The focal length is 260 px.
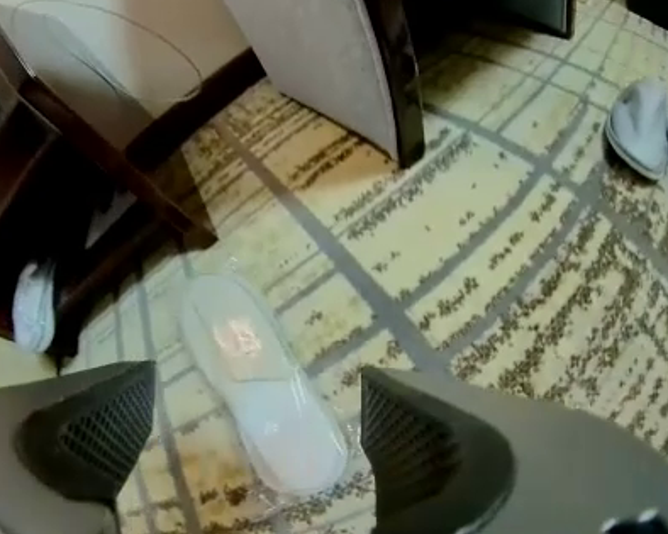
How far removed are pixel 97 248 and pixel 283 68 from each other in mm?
542

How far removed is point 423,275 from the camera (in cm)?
31.8

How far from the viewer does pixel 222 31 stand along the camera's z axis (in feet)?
1.728

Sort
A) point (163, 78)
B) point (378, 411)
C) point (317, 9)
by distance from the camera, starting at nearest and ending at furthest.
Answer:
point (378, 411), point (317, 9), point (163, 78)

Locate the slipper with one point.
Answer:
(263, 382)

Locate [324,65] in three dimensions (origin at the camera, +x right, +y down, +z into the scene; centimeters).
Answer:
(0.4, -29.7, 32.1)

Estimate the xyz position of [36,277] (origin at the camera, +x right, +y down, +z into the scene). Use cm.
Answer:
(-58.1, 4.2, 29.4)

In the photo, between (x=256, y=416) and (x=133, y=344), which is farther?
(x=133, y=344)

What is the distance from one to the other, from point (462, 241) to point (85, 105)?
934 millimetres

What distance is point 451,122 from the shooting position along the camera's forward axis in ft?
1.320

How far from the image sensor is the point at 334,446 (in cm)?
22.6

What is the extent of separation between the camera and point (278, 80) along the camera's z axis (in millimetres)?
536

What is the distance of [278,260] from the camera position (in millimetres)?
379

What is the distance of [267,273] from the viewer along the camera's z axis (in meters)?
0.374

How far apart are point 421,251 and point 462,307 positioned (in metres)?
0.082

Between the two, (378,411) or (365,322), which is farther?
(365,322)

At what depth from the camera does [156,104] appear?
1.813 feet

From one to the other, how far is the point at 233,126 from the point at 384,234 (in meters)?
0.544
